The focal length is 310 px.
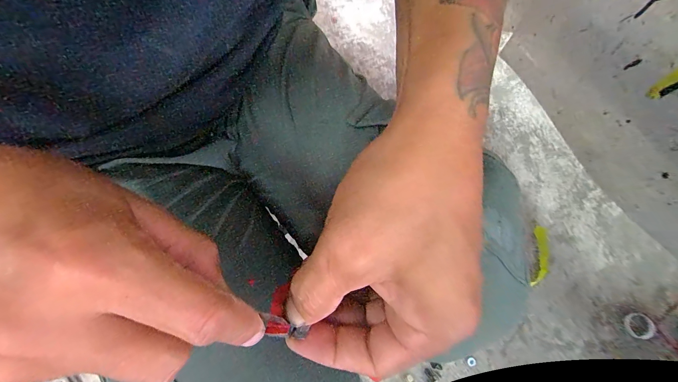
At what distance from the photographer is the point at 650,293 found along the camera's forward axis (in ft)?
1.910

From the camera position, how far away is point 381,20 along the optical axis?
74.3cm

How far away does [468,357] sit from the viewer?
566mm

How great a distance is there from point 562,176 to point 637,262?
0.206 m

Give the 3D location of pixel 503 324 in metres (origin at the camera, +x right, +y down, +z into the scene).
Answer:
(0.318, 0.259, 0.597)

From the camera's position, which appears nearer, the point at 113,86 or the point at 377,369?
the point at 377,369

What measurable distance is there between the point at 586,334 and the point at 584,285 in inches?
3.52

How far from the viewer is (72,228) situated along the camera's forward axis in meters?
0.098

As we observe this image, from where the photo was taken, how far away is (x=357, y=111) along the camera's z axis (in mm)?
237

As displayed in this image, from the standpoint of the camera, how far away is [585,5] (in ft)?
1.231

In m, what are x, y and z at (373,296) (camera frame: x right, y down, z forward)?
(0.019, 0.057, 0.167)

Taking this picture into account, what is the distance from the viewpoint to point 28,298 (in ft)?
0.290

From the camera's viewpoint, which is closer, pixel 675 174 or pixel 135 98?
pixel 135 98

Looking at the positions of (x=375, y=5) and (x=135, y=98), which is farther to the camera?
(x=375, y=5)

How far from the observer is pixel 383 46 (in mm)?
730

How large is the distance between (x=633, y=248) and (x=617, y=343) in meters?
0.184

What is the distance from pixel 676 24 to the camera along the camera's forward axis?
0.310 m

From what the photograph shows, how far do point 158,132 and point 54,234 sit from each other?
188mm

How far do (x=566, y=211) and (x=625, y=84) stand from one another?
32.6cm

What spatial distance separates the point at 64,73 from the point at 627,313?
2.840 feet

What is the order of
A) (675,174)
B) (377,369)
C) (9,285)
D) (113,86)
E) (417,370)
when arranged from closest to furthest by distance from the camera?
(9,285)
(377,369)
(113,86)
(675,174)
(417,370)

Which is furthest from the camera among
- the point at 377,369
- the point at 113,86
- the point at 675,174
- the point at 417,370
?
the point at 417,370

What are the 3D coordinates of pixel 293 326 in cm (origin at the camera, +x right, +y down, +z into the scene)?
(-2.2, 6.5, 14.8)
